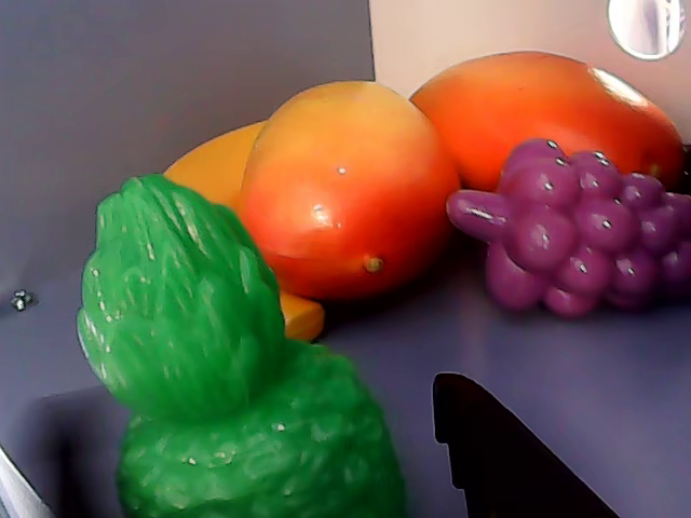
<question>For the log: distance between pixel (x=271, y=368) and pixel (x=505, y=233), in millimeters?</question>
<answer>104</answer>
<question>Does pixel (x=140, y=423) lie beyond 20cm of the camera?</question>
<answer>no</answer>
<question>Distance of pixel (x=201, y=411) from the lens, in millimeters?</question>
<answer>90</answer>
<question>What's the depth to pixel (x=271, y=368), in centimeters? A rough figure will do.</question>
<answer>10</answer>
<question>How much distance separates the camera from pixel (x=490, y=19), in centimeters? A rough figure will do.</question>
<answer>28</answer>
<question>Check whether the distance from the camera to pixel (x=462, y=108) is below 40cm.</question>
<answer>yes</answer>
